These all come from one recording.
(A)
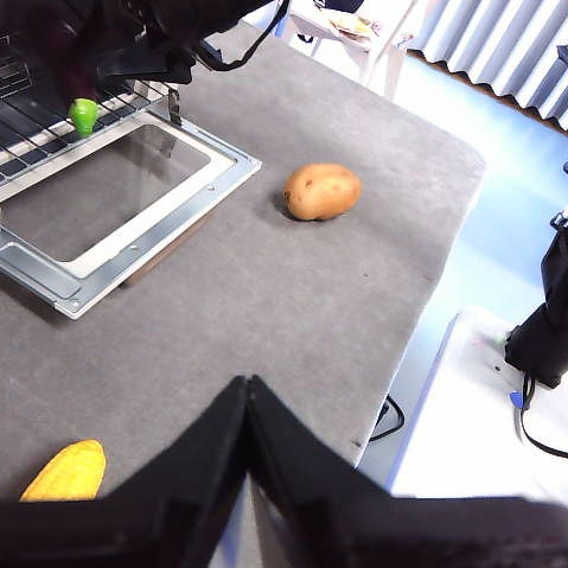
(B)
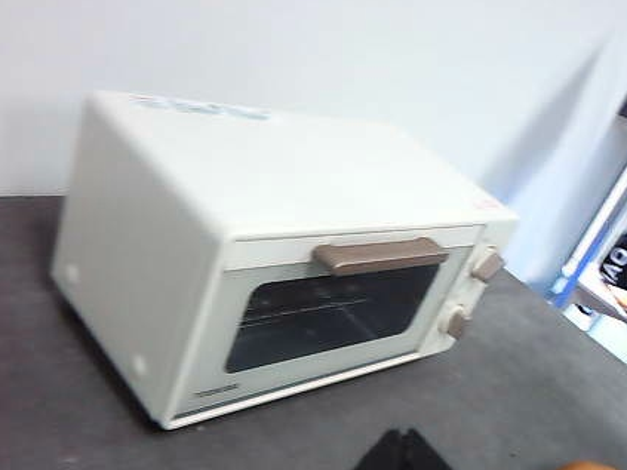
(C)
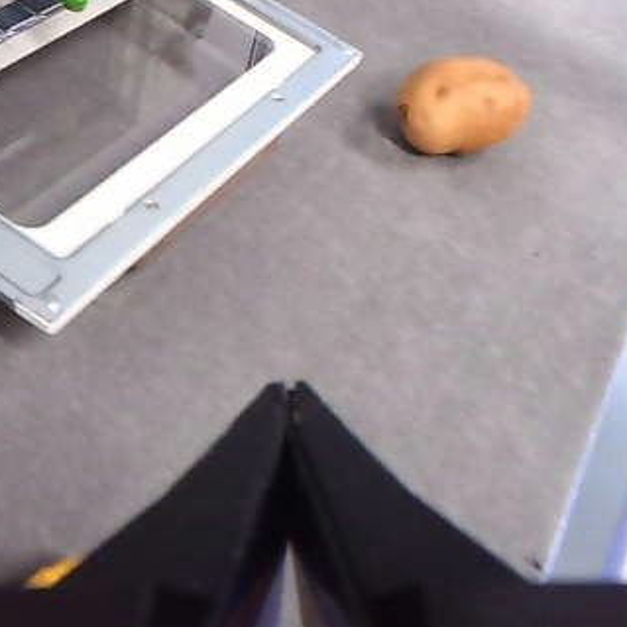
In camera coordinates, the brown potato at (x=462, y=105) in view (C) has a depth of 0.558 m.
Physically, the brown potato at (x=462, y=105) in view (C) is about 0.088 m in length.
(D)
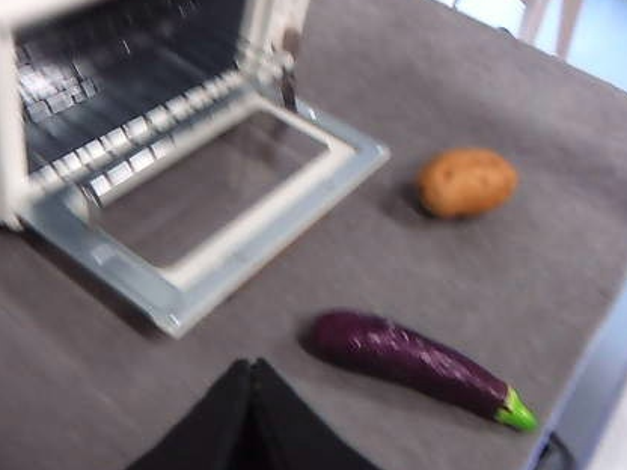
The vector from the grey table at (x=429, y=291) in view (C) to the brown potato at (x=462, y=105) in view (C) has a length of 0.127 m.
